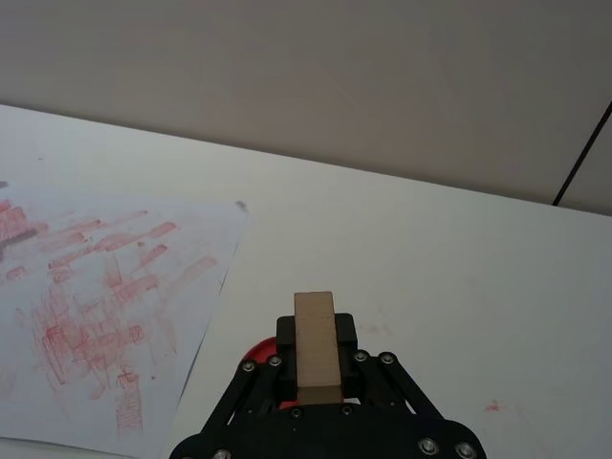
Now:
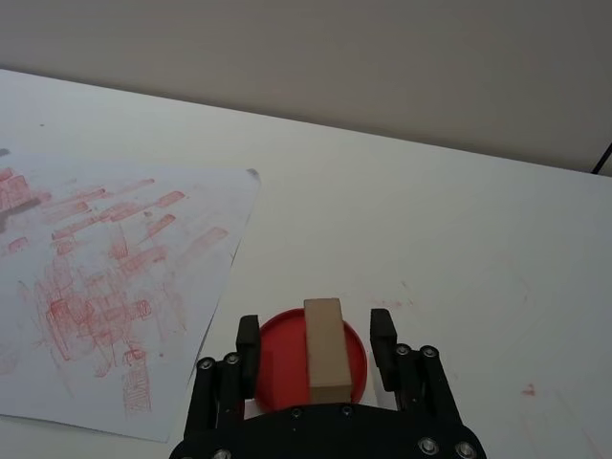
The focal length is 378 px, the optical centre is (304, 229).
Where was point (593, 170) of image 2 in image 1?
[553, 202]
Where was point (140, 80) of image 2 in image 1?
[134, 116]
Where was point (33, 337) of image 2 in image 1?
[30, 362]
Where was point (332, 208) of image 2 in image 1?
[314, 238]
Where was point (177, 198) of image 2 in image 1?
[169, 229]
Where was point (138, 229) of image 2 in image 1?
[131, 258]
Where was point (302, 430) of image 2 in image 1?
on the gripper
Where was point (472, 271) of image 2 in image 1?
[443, 296]
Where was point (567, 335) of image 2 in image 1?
[528, 354]
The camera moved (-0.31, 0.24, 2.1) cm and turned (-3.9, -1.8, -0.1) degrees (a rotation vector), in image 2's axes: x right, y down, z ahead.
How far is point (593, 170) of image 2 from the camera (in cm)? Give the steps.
In image 1: (553, 202)
Lens distortion: small
Without the rotation = (553, 202) rotated by (3.9, 1.8, 0.1) degrees = (572, 176)
Parallax in x = 572 - 593 = -21 px
Pixels from centre = 572 - 304 = 268 px
Depth = (focal length * move right - pixels from centre * move ahead) / parallax = (378 * (-0.31) - 268 * 2.1) / (-21) = (-117.18 - 562.8) / (-21) = -679.98 / (-21) = 32.4 cm
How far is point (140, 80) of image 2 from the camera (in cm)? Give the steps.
In image 1: (134, 116)
Lens distortion: small
Without the rotation = (134, 116) rotated by (3.9, 1.8, 0.1) degrees = (145, 89)
Parallax in y = 89 - 80 = 9 px, too small to triangulate
Estimated depth: about 40.8 cm
